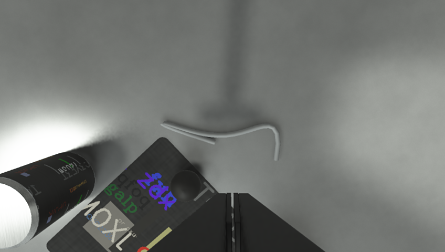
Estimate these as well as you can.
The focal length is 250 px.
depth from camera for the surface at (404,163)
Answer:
330 mm
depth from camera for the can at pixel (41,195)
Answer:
249 mm
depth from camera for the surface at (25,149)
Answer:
343 mm
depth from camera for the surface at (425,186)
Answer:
334 mm
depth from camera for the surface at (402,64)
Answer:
314 mm
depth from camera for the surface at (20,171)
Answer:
255 mm
